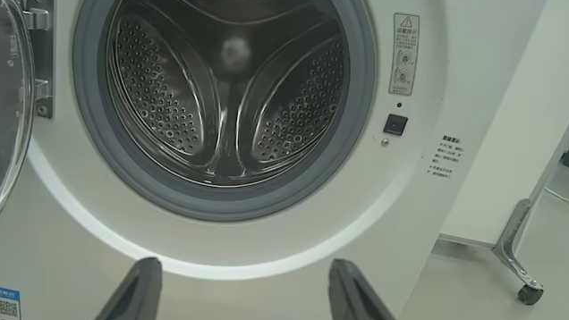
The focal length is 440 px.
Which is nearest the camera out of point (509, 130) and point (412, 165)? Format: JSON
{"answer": "point (412, 165)"}
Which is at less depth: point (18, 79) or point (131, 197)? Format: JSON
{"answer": "point (18, 79)"}
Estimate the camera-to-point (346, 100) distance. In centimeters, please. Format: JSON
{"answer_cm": 50.2}
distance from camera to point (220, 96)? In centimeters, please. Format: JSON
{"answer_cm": 53.4}
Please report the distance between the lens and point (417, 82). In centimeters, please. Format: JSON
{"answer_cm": 50.2}
